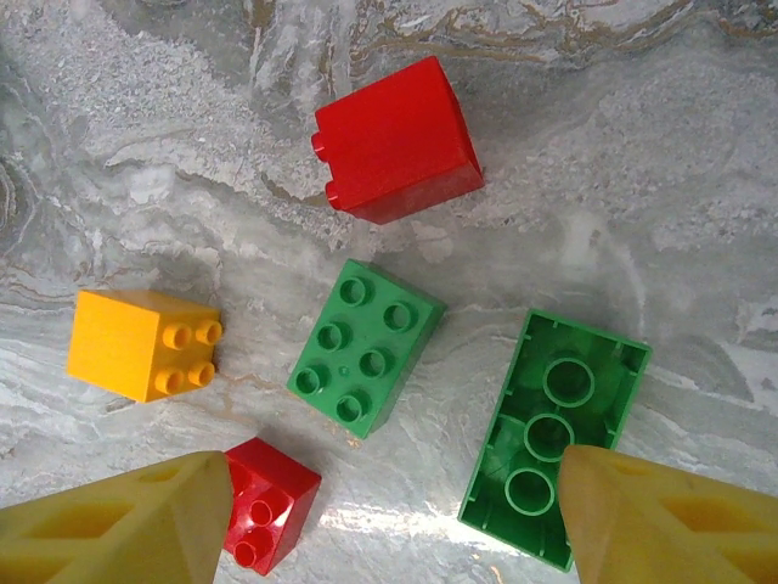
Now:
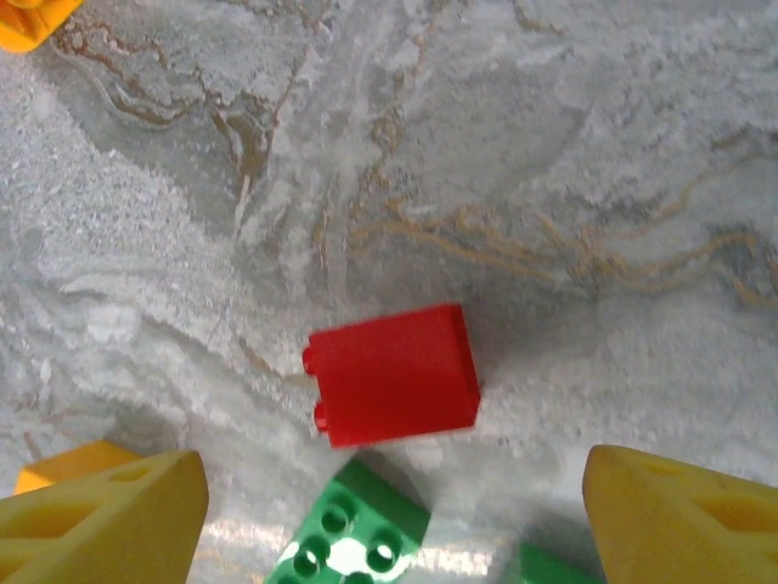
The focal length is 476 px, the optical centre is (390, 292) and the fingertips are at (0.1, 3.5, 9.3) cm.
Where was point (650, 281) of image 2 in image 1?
[637, 40]
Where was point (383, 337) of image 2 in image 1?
[379, 97]
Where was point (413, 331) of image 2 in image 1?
[404, 85]
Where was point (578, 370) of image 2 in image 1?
[574, 139]
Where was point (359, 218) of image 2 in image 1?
[359, 42]
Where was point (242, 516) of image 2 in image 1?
[274, 338]
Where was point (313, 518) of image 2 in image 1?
[333, 299]
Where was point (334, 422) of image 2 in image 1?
[344, 192]
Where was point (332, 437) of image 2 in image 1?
[343, 204]
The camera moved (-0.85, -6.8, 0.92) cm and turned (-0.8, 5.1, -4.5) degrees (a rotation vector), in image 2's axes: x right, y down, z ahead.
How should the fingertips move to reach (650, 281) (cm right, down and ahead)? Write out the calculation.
In image 1: (637, 40)
Lens distortion: small
With the camera's turn undone = (637, 40) rotated by (0.8, -5.1, 4.5) degrees = (605, 60)
Disparity in y = 60 - 281 = -221 px
Pixels from centre = 60 - 292 = -232 px
Depth = (focal length × move down - pixels from centre × move ahead) / disparity = (476 × (-6.8) - (-232) × 0.92) / (-221) = (-3236.8 - (-213.44)) / (-221) = -3023.36 / (-221) = 13.7 cm
Right of the camera = (x - centre x) × depth / focal length = (650 - 390) × 13.7 / 476 = 7.5 cm
Down from the camera = (y - centre y) × depth / focal length = (281 - 292) × 13.7 / 476 = -0.3 cm
From the fingertips = (right, down, depth) - fingertips = (7.5, -0.3, 13.7) - (0.1, 3.5, 9.3) = (7.4, -3.8, 4.4) cm
Between the fingers? no
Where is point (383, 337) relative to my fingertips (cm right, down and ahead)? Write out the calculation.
In image 1: (379, 97)
Lens distortion: small
With the camera's turn undone = (379, 97) rotated by (0.8, -5.1, 4.5) degrees = (352, 86)
Disparity in y = 86 - 337 = -251 px
Pixels from centre = 86 - 292 = -206 px
Depth = (focal length × move down - pixels from centre × move ahead) / disparity = (476 × (-6.8) - (-206) × 0.92) / (-251) = (-3236.8 - (-189.52)) / (-251) = -3047.28 / (-251) = 12.1 cm
Right of the camera = (x - centre x) × depth / focal length = (383 - 390) × 12.1 / 476 = -0.2 cm
Down from the camera = (y - centre y) × depth / focal length = (337 - 292) × 12.1 / 476 = 1.1 cm
From the fingertips = (right, down, depth) - fingertips = (-0.2, 1.1, 12.1) - (0.1, 3.5, 9.3) = (-0.3, -2.4, 2.8) cm
Between the fingers? no
